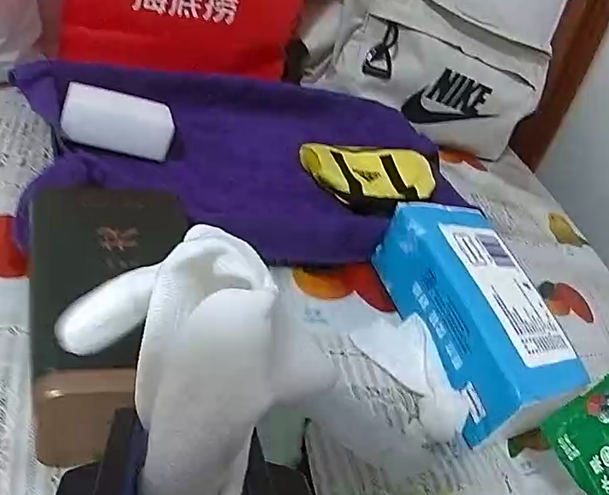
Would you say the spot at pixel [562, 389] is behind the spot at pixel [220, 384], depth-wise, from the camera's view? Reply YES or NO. YES.
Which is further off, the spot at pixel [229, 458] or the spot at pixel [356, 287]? spot at pixel [356, 287]
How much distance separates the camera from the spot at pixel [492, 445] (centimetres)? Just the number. 30.1
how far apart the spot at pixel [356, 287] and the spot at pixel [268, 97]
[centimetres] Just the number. 22.7
